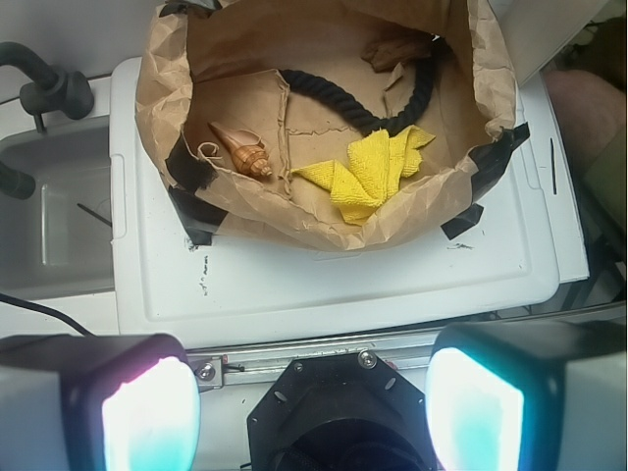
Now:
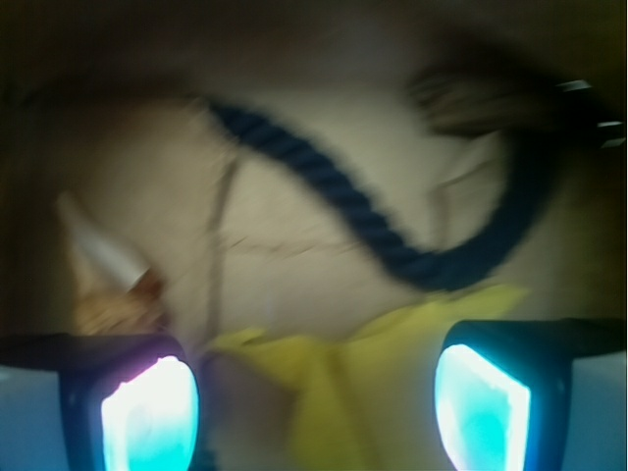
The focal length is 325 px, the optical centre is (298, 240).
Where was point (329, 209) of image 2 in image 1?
[334, 111]
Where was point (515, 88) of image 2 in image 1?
[405, 43]
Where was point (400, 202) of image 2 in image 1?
[366, 103]
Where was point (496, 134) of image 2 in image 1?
[404, 66]
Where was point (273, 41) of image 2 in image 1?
[299, 42]
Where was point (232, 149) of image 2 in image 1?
[287, 90]
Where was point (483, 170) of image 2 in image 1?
[401, 82]
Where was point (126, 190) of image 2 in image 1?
[242, 115]
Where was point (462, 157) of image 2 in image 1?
[391, 79]
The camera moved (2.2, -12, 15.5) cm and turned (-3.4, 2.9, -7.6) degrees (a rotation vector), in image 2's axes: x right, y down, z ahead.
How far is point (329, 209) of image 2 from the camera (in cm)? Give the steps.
Match in image 1: (334, 111)
Lens distortion: small
Corrected for the turn = (334, 111) rotated by (3.4, -2.9, 7.6) degrees = (337, 94)
Parallax in y = 94 − 209 = -115 px
Pixels from centre = 94 − 240 = -146 px
Depth = (focal length × move down − pixels from centre × move ahead) / parallax = (325 × (-12) − (-146) × 15.5) / (-115) = (-3900 − (-2263)) / (-115) = -1637 / (-115) = 14.2 cm
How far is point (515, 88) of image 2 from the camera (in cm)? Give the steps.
Match in image 1: (405, 43)
Lens distortion: too large to triangulate
Estimated depth ≈ 11.6 cm
